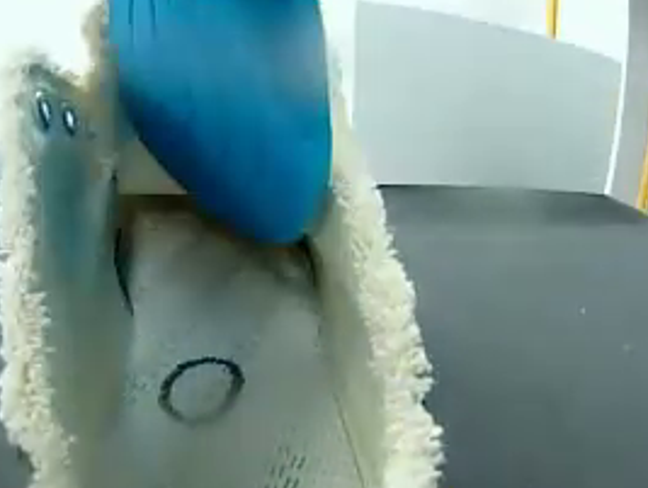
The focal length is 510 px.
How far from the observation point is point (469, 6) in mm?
1637

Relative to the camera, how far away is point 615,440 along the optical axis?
139mm

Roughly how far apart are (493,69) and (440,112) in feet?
0.207

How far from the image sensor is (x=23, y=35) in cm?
115.8

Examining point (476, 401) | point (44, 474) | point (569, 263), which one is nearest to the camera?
point (44, 474)

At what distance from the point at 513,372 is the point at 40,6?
1.466 metres

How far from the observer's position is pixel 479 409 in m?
0.152

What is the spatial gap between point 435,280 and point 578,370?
0.274 feet

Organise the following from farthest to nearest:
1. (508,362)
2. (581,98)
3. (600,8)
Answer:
(600,8) → (581,98) → (508,362)

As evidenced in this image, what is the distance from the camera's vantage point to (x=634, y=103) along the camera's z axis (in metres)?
1.778

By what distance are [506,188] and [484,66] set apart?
0.355ft

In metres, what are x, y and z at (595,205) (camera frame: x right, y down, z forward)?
(0.252, -0.045, 0.426)

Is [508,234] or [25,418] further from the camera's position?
[508,234]

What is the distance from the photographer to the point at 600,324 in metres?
0.213

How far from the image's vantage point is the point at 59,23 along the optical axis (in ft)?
3.907

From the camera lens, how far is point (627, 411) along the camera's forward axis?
15.4 centimetres

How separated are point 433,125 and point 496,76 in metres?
0.072

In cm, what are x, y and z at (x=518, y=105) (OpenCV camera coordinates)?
(16.8, -12.2, 40.8)

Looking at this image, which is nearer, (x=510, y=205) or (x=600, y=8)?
(x=510, y=205)

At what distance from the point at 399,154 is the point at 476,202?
70 millimetres

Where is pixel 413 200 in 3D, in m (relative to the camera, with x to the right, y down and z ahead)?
(0.064, -0.032, 0.363)

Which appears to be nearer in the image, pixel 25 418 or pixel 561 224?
pixel 25 418

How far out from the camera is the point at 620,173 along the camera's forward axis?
189.7 centimetres
